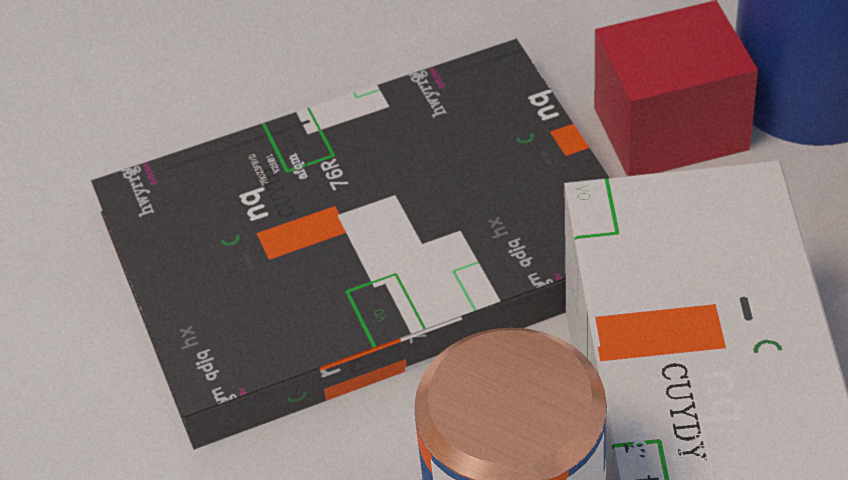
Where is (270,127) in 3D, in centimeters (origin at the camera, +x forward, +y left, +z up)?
(72.7, 6.2, 4.6)

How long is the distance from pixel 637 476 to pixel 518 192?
179 mm

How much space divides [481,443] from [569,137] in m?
0.25

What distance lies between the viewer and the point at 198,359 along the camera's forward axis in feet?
2.14

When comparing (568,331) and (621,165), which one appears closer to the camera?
(568,331)

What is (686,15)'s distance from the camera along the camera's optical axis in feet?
2.35

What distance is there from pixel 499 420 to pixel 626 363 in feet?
0.31

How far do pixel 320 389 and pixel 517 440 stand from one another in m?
0.18

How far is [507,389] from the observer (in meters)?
0.49

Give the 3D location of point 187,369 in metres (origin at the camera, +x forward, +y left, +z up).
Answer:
(0.649, 0.086, -0.047)

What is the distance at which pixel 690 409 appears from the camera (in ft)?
1.82

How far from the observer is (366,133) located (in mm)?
721

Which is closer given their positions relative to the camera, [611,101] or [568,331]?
[568,331]

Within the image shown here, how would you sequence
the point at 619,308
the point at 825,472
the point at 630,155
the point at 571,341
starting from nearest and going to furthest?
the point at 825,472 < the point at 619,308 < the point at 571,341 < the point at 630,155

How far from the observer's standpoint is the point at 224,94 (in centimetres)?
76.9

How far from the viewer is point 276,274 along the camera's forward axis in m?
0.68

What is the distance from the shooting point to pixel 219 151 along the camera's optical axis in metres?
0.72

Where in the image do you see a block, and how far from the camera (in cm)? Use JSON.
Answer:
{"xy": [674, 89], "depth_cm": 68.9}
